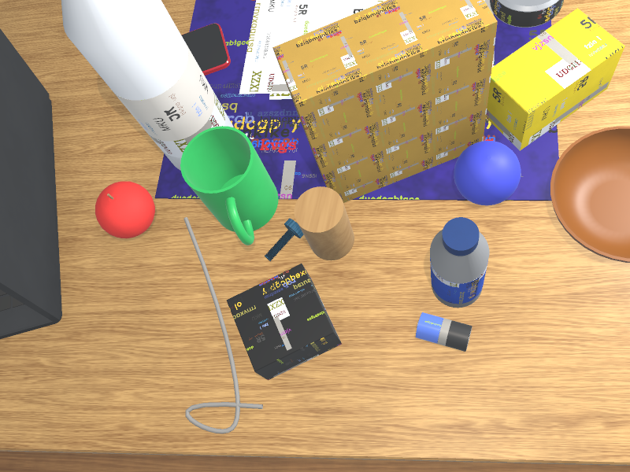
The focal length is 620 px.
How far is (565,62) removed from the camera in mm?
620

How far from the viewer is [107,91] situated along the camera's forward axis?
2.690 feet

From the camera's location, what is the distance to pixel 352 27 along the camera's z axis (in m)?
0.524

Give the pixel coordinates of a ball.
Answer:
[487,173]

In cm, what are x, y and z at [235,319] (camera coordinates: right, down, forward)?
(-7.8, 8.3, 61.0)

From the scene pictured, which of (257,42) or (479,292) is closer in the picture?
(479,292)

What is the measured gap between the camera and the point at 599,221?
24.59 inches

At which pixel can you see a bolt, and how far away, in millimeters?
[285, 238], 673 millimeters

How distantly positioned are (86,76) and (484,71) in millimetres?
547

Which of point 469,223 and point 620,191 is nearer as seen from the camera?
point 469,223

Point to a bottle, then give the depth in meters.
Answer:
(458, 263), 0.526 meters

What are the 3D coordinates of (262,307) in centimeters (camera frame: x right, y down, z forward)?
(-5.2, 7.1, 60.9)

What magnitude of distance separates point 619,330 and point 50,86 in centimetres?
76.0

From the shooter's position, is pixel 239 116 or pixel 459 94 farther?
pixel 239 116

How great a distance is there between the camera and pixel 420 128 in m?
0.605

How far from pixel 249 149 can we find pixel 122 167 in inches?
8.06

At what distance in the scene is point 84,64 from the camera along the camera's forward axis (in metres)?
0.846

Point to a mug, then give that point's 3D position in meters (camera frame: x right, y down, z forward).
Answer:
[223,167], at (-0.104, -0.077, 0.700)

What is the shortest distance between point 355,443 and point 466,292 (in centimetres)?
18.1

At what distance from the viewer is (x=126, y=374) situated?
0.665 meters

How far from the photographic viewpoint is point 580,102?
66.7 cm
